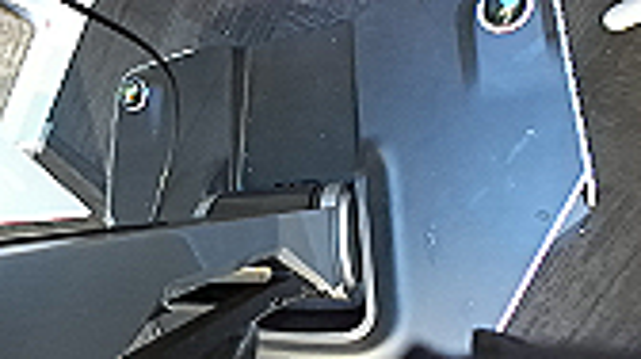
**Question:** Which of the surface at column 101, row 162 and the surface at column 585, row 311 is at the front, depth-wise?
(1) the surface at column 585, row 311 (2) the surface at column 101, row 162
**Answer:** 1

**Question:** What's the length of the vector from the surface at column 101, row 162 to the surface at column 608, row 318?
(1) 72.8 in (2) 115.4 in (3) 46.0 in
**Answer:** 3

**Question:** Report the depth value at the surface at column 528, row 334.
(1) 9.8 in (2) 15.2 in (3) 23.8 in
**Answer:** 3

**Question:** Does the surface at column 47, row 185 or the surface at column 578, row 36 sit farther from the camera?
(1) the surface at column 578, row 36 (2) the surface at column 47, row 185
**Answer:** 2

